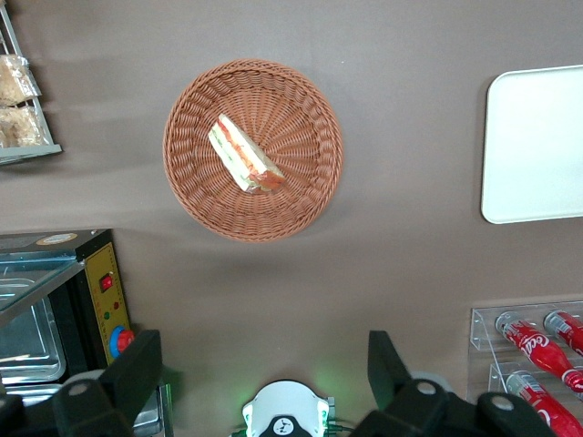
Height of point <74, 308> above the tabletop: 0.136m
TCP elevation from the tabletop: 0.495m
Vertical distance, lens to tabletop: 0.637m
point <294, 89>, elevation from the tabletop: 0.038m
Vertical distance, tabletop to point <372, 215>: 0.000m
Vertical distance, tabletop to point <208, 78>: 0.056m
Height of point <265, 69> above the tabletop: 0.055m
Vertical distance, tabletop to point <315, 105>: 0.047m
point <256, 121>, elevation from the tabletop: 0.015m
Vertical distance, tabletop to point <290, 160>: 0.015m
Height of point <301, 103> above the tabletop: 0.025m
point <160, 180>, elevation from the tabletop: 0.000m
